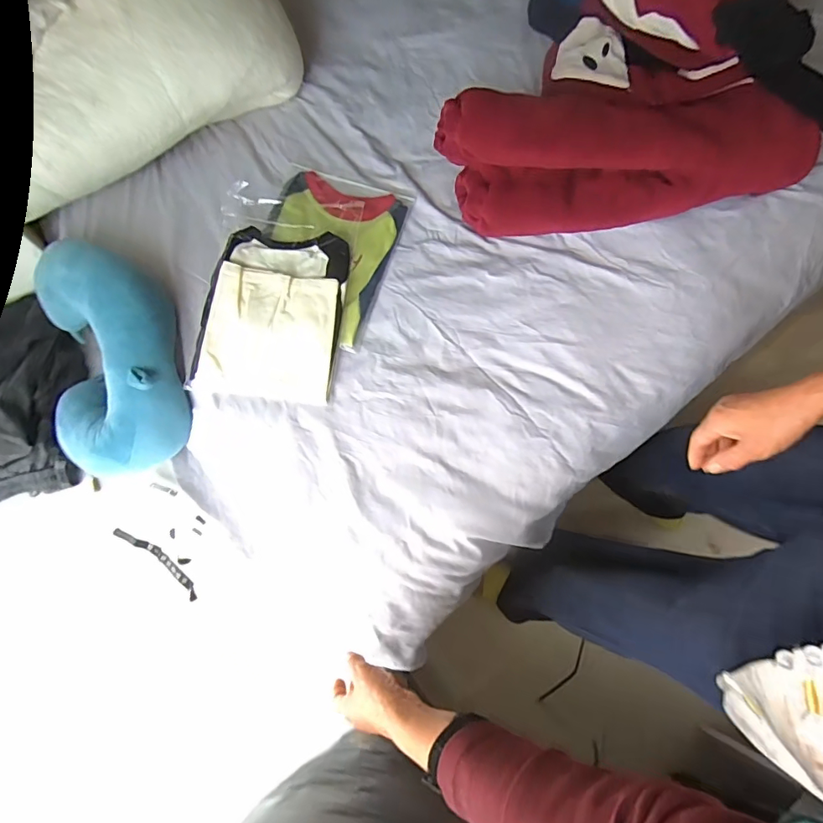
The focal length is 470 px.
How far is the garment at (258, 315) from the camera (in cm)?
70.6
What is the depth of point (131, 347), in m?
0.657
